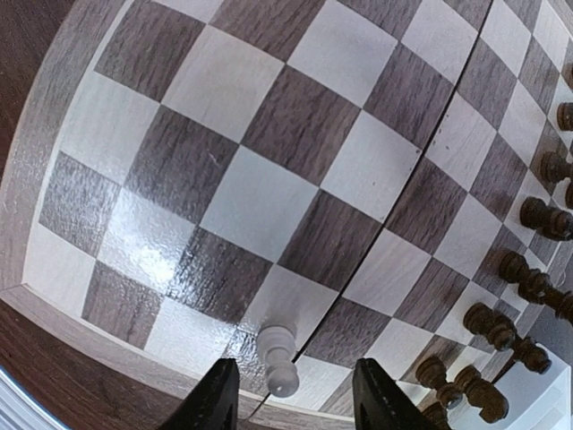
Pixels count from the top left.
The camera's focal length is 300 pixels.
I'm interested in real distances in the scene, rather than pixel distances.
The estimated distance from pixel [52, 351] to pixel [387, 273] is 7 inches.
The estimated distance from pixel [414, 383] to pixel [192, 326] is 5 inches.
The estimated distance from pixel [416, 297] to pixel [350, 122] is 3 inches.
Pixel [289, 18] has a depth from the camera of 3 inches.
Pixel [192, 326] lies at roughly 4 inches from the camera.
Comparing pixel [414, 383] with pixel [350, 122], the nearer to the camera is pixel [350, 122].
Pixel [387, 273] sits 4 inches from the camera.
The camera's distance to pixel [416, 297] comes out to 5 inches.
